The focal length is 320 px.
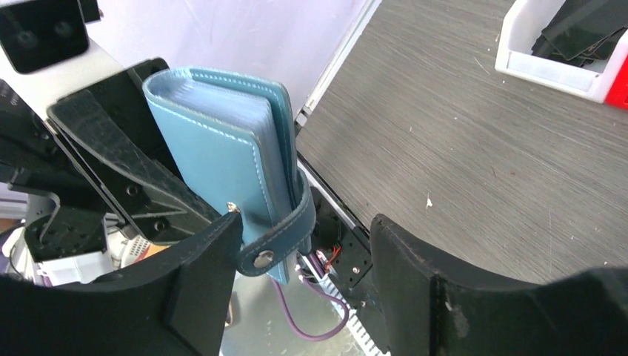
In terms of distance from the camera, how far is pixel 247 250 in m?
0.140

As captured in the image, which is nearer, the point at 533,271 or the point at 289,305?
the point at 533,271

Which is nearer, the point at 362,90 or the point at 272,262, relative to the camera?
the point at 272,262

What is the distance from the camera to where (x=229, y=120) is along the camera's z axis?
0.121 meters

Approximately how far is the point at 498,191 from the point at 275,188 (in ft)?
1.216

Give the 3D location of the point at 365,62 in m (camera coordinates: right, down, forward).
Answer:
(0.103, -0.221, 0.593)

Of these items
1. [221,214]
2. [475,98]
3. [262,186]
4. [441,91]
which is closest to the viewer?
[262,186]

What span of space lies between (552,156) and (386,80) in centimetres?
27.7

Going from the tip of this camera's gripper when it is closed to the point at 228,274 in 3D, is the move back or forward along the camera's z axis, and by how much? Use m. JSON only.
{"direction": "back", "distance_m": 0.023}

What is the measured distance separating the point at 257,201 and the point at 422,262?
0.076 meters

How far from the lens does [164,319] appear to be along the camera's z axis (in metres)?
0.072

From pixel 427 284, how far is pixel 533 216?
376 mm

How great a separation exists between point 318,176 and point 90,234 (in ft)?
1.328

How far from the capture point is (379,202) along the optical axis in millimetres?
521

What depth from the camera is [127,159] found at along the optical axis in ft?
0.572

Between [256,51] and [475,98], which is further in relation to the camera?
[256,51]

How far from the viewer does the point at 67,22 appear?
17.6 centimetres

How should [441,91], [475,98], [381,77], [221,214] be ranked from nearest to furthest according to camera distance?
[221,214], [475,98], [441,91], [381,77]

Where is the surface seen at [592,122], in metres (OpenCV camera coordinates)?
(0.312, -0.065, 0.350)

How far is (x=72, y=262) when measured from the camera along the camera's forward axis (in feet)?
0.991

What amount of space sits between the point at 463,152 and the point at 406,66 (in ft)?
0.601

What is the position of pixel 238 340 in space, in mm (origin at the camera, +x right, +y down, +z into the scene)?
(-157, 348, 702)

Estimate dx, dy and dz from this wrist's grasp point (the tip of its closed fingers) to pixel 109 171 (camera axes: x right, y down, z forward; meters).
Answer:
(-0.115, -0.024, 0.037)

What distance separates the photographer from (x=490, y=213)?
40.5cm

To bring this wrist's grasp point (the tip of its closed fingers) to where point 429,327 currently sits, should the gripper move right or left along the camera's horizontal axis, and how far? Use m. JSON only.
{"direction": "right", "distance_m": 0.032}

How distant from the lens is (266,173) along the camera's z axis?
0.411ft

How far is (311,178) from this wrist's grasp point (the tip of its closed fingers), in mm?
487
